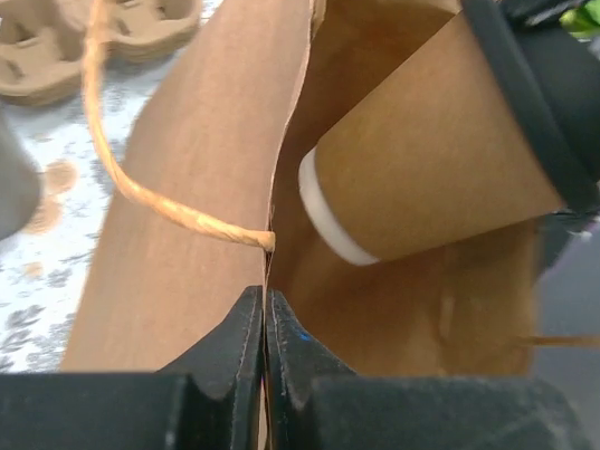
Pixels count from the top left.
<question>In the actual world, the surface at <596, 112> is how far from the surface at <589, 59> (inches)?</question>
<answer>0.6</answer>
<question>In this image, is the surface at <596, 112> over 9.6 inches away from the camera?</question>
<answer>No</answer>
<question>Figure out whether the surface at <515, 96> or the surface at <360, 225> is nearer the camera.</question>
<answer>surface at <515, 96></answer>
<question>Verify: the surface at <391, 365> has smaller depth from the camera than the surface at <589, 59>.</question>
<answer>No</answer>
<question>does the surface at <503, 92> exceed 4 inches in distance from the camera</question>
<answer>Yes</answer>
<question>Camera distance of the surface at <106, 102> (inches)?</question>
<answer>17.1</answer>
